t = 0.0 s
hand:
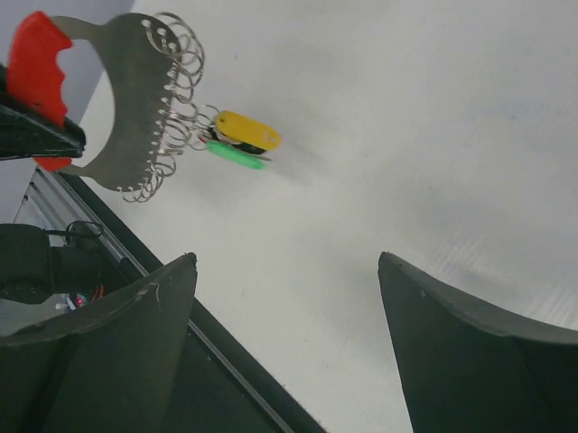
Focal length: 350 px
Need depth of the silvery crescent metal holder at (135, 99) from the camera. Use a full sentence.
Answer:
Seen from the camera, the silvery crescent metal holder at (135, 99) lies at a depth of 219 millimetres.
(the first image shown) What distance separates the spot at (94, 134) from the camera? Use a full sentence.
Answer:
The spot at (94, 134) has a depth from the camera of 580 millimetres.
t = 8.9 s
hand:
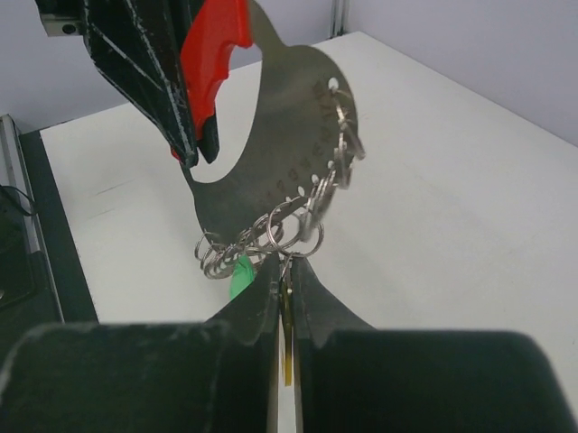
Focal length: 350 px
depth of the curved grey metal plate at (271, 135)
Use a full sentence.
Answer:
From where the picture was taken, the curved grey metal plate at (271, 135) is about 132 millimetres away.
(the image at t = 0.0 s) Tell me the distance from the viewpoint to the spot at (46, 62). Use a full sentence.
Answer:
The distance between the camera and the spot at (46, 62) comes out to 192 millimetres.
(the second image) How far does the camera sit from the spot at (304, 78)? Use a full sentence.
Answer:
Judging by eye, the spot at (304, 78) is 109 millimetres from the camera.
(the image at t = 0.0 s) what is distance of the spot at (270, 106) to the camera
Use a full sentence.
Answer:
The spot at (270, 106) is at a depth of 394 millimetres.
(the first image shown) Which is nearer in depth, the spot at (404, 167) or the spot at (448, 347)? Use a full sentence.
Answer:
Comparing the spot at (404, 167) with the spot at (448, 347), the nearer to the camera is the spot at (448, 347).
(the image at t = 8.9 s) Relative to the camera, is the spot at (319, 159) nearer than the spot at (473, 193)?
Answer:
Yes
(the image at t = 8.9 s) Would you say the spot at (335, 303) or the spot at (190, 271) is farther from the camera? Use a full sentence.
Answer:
Between the spot at (335, 303) and the spot at (190, 271), the more distant from the lens is the spot at (190, 271).
